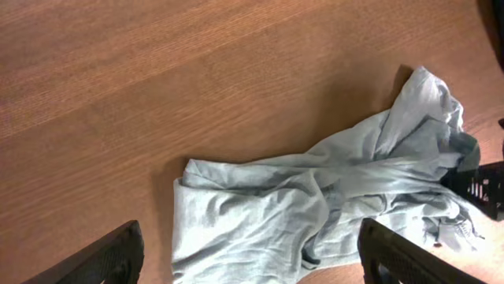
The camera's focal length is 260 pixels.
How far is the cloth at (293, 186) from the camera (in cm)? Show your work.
Actual size ≈ 40.4 cm
Opposite edges: (175, 209), (478, 152)
Apparent size = √((478 − 175)² + (209 − 152)²) = 308 px
Depth = focal length × actual size / apparent size = 260 × 40.4 / 308 = 34.1 cm
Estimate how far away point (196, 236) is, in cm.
31.1
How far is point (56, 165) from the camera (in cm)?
30.0
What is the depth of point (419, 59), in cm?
38.5
